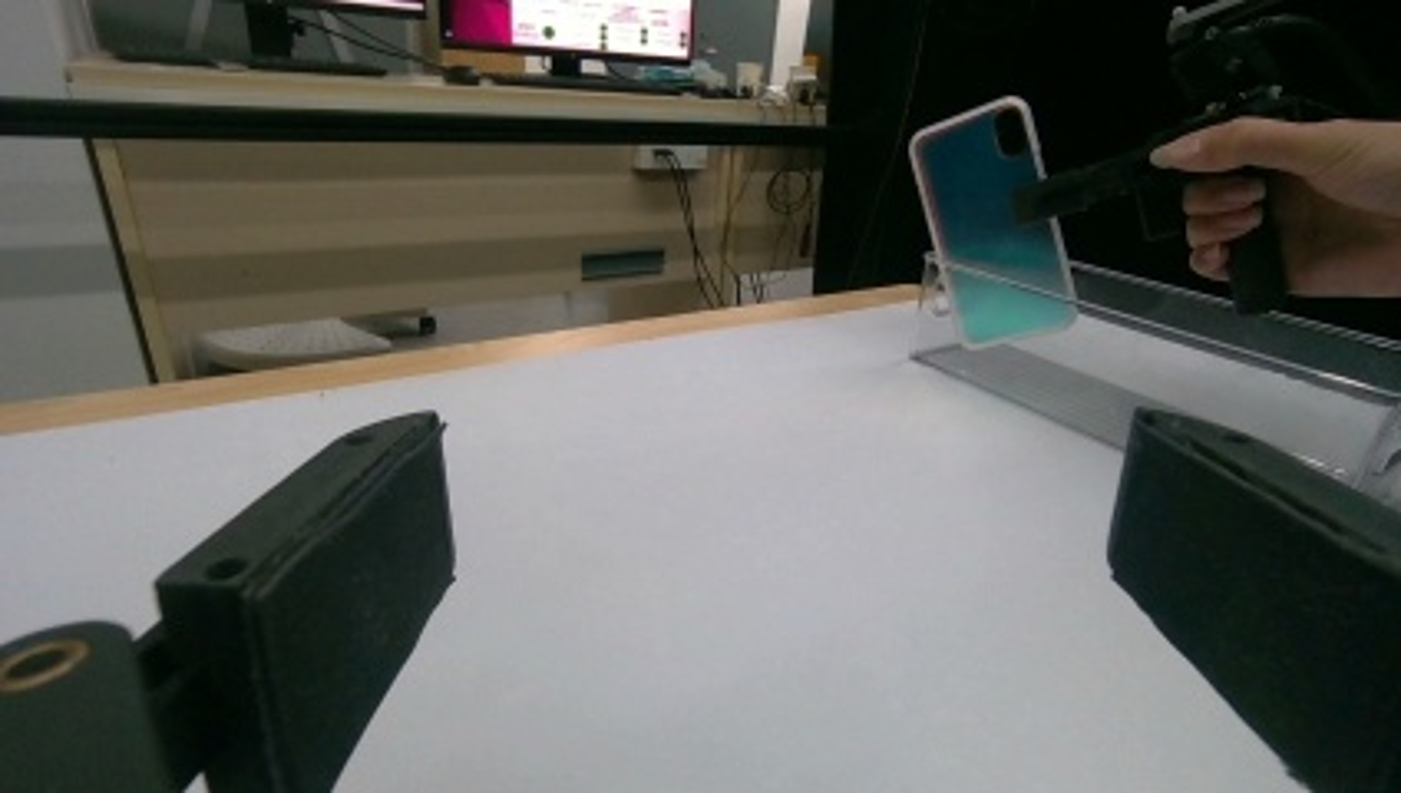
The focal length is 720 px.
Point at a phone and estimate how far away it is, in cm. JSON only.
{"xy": [976, 153], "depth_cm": 44.4}
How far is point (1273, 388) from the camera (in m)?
0.401
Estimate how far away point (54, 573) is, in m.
0.243
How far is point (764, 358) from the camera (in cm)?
48.3
